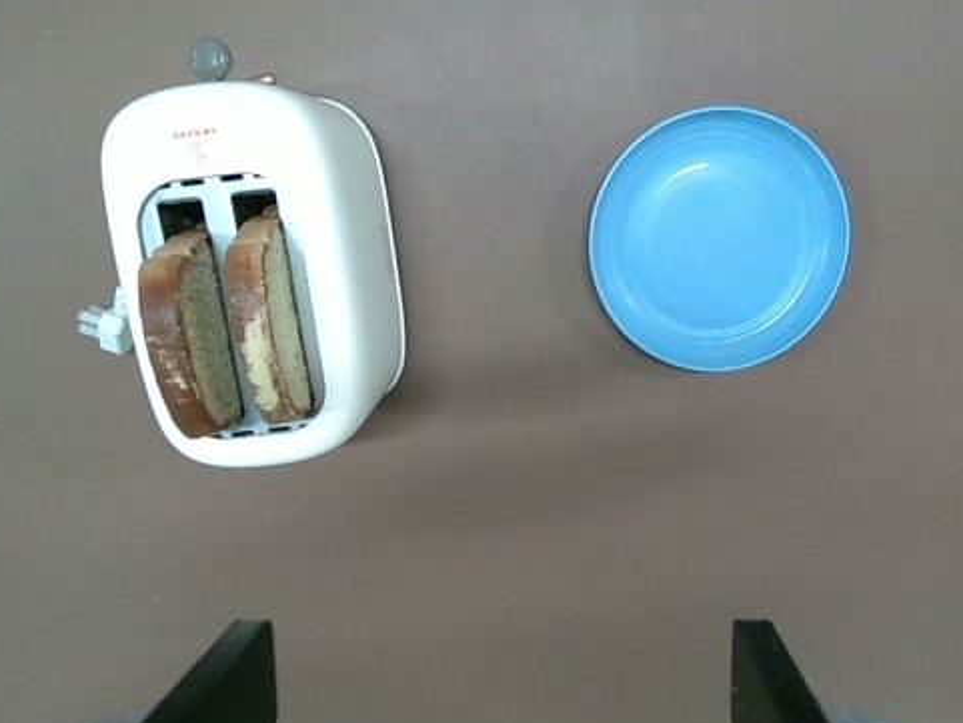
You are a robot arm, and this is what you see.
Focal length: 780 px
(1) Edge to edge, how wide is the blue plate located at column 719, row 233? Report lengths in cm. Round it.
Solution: approximately 20 cm
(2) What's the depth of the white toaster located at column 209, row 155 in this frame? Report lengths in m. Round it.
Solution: approximately 0.42 m
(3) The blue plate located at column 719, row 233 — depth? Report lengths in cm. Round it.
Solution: approximately 60 cm
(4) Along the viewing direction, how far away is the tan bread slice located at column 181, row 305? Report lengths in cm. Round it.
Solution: approximately 39 cm
